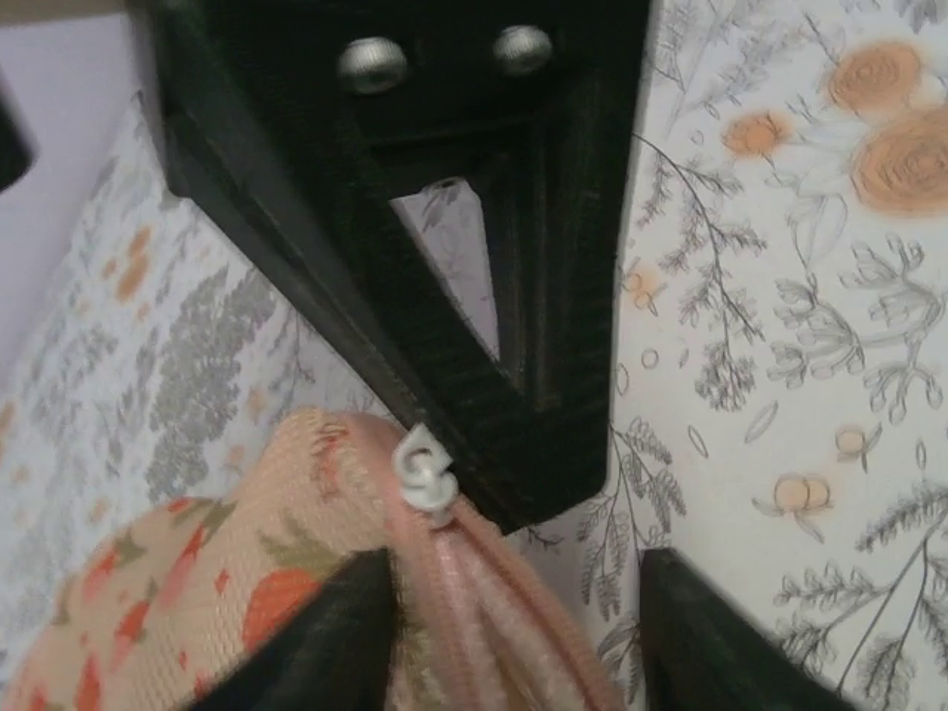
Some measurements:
**does the tool need to go right to center on the bag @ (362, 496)
Yes or no?**
No

**Along the gripper's pointing direction, how far is the fingertip plane from the bag in millimeters?**
Around 9 mm

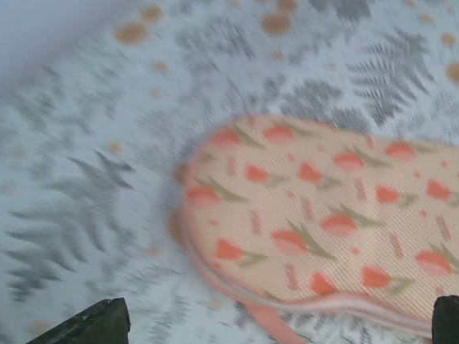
**does the tool need to go right to center on the pink strap @ (265, 315)
Yes or no?**
No

**Along the gripper's pointing direction, how far is the fingertip plane from the laundry bag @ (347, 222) in millimeters?**
Around 192 mm

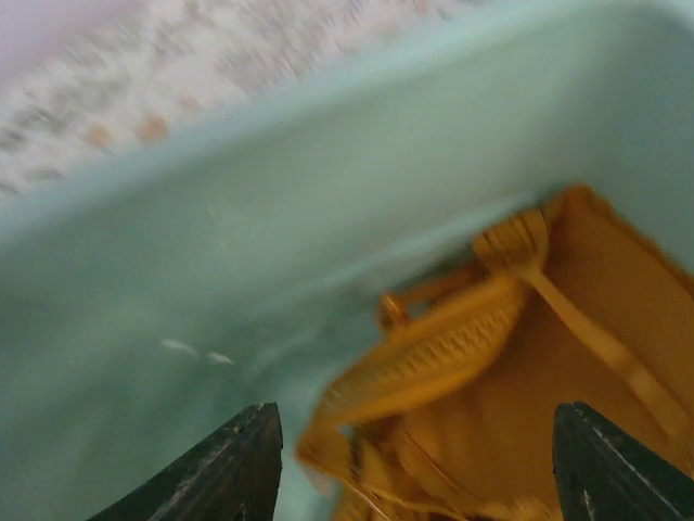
**does the tool need to go right to center on the bag @ (572, 319)
Yes or no?**
Yes

**Along the gripper's pointing direction, how far is the fingertip plane from the bag @ (572, 319) in millimeters?**
Around 66 mm

